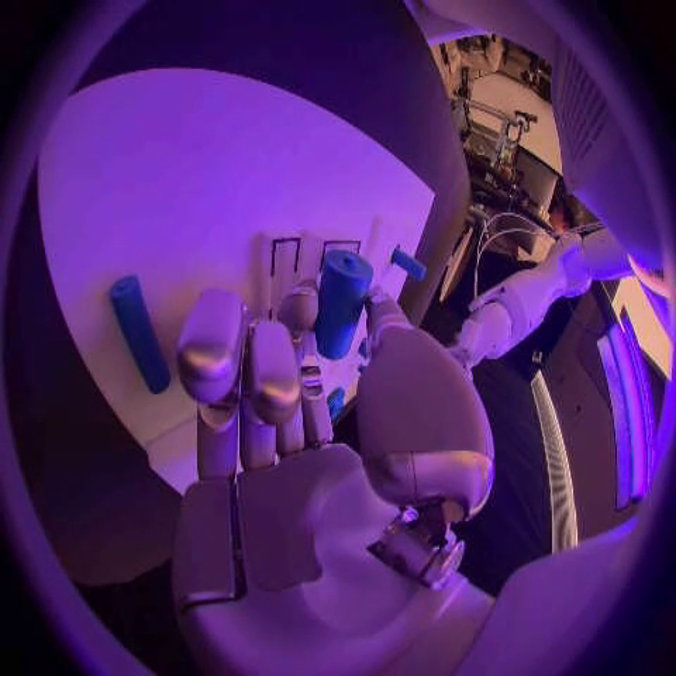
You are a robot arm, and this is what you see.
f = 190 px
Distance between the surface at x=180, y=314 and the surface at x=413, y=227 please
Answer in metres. About 0.277 metres
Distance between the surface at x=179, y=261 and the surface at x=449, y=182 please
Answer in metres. About 0.418 metres
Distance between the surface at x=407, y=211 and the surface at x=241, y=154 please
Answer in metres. About 0.203 metres
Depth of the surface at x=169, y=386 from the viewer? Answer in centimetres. About 9.5 centimetres
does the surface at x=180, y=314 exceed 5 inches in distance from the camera Nope
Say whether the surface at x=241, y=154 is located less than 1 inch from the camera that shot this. Nope
